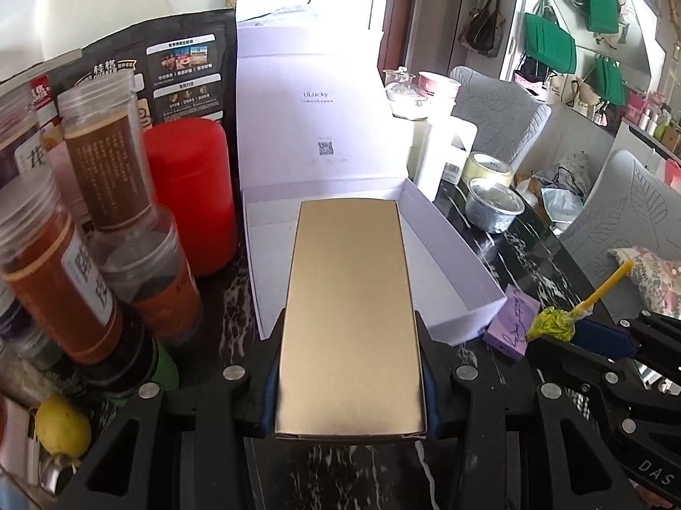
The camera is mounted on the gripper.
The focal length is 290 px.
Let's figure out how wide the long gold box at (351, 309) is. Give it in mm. 43
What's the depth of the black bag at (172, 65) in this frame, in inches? 9.6
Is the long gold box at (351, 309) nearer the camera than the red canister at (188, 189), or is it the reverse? long gold box
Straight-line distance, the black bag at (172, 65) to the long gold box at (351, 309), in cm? 33.1
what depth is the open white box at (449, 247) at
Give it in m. 0.324
